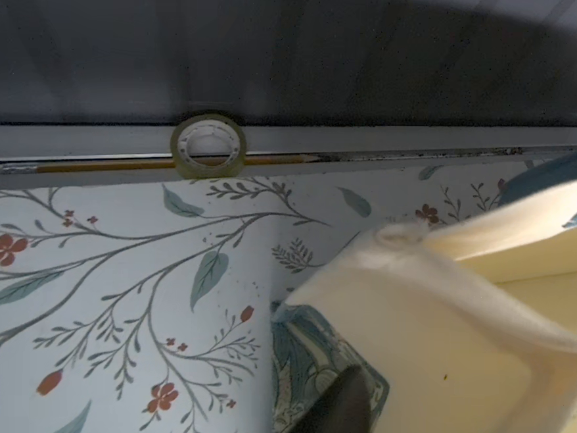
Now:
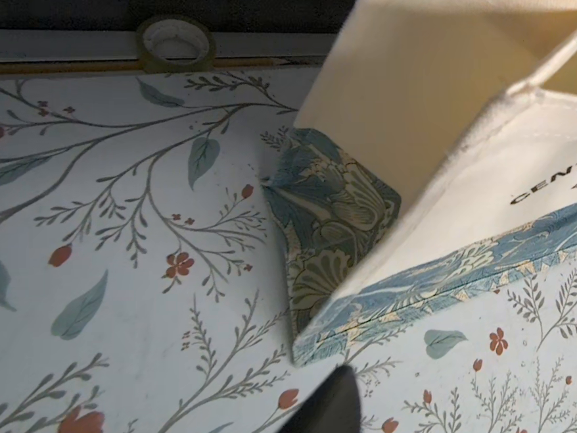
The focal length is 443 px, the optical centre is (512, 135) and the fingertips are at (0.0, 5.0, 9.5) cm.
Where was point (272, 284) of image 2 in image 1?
[252, 425]
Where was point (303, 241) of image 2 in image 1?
[295, 391]
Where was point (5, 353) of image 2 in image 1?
out of view
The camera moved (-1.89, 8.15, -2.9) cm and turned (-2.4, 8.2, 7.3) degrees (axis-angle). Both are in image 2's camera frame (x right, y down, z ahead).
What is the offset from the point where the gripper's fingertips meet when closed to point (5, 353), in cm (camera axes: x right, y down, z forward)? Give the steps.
Same point in image 1: out of view, so can't triangulate
Estimated depth ≈ 19.8 cm
Right of the camera ≈ -22.8 cm
Down from the camera ≈ 9.1 cm
From the fingertips = (right, down, depth) − fingertips = (-22.8, 9.1, 19.8) − (0.0, 5.0, 9.5) = (-22.8, 4.1, 10.3) cm
Between the fingers? no
